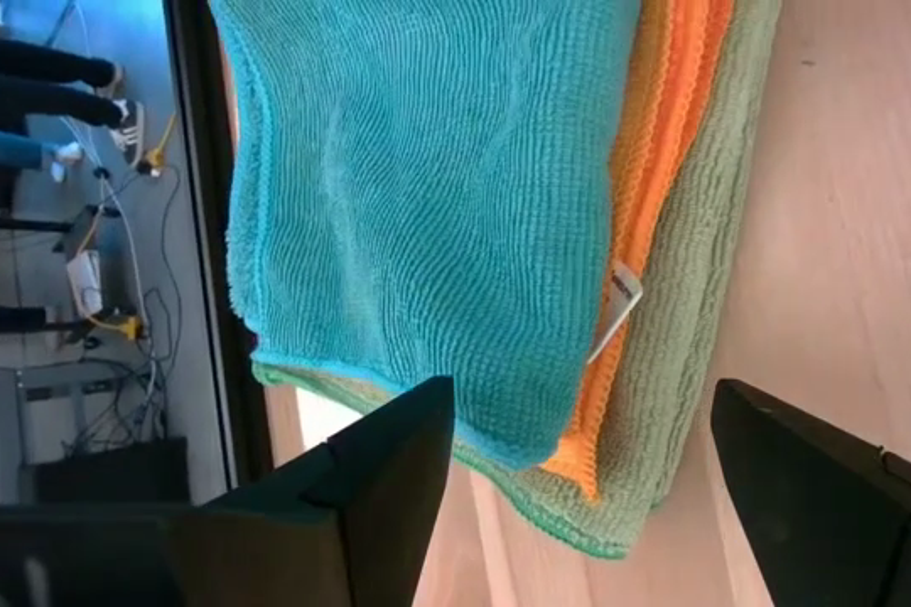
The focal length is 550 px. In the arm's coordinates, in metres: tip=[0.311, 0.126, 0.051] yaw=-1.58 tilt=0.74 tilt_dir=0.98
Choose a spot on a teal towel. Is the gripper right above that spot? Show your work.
Teal towel: at (436, 201)
Going straight down, the gripper lands at: (664, 387)
Offset right in the image ≈ -0.050 m
Offset up in the image ≈ 0.049 m
Image right, in the arm's axes = (cos(yaw), sin(yaw)) = (cos(-1.58), sin(-1.58)) = (-0.009, -1.000)
Image up, in the arm's axes = (-sin(yaw), cos(yaw)) = (1.000, -0.009)
Move = offset right · image right + offset up · image up = -0.050 · (-0.009, -1.000) + 0.049 · (1.000, -0.009) = (0.049, 0.050) m
New position = tip + move = (0.311, 0.126) + (0.049, 0.050) = (0.360, 0.176) m
Distance to move = √(0.049² + 0.050²) = 0.070 m
Lined up (within 0.02 m)? 0.070 ≥ 0.02, so no
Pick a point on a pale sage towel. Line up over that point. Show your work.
Pale sage towel: at (704, 338)
Going straight down, the gripper lands at: (664, 387)
Offset right in the image ≈ 0.005 m
Offset up in the image ≈ 0.012 m
Image right, in the arm's axes = (cos(yaw), sin(yaw)) = (cos(-1.58), sin(-1.58)) = (-0.009, -1.000)
Image up, in the arm's axes = (-sin(yaw), cos(yaw)) = (1.000, -0.009)
Move = offset right · image right + offset up · image up = 0.005 · (-0.009, -1.000) + 0.012 · (1.000, -0.009) = (0.012, -0.005) m
New position = tip + move = (0.311, 0.126) + (0.012, -0.005) = (0.323, 0.121) m
Distance to move = √(0.012² + (-0.005)²) = 0.013 m
Lined up already (within 0.02 m)? 0.013 < 0.02, so yes
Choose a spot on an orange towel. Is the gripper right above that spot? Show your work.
Orange towel: at (643, 179)
Going straight down, the gripper lands at: (664, 387)
Offset right in the image ≈ 0.001 m
Offset up in the image ≈ 0.051 m
Image right, in the arm's axes = (cos(yaw), sin(yaw)) = (cos(-1.58), sin(-1.58)) = (-0.009, -1.000)
Image up, in the arm's axes = (-sin(yaw), cos(yaw)) = (1.000, -0.009)
Move = offset right · image right + offset up · image up = 0.001 · (-0.009, -1.000) + 0.051 · (1.000, -0.009) = (0.051, -0.001) m
New position = tip + move = (0.311, 0.126) + (0.051, -0.001) = (0.362, 0.125) m
Distance to move = √(0.051² + (-0.001)²) = 0.051 m
Lined up (within 0.02 m)? 0.051 ≥ 0.02, so no
